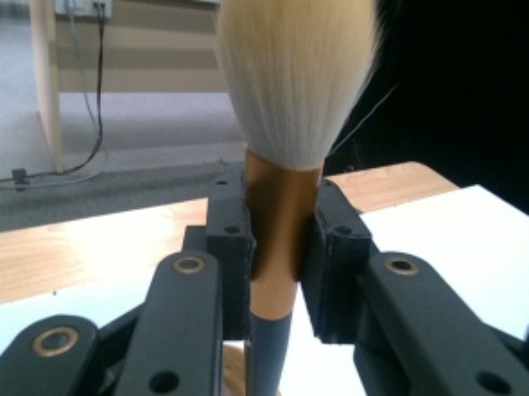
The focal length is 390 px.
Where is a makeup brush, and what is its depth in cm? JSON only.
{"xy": [296, 31], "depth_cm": 7.1}
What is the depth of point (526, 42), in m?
0.978
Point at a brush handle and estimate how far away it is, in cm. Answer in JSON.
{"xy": [266, 343], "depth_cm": 10.8}
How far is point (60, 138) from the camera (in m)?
1.584
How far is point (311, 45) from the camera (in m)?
0.073
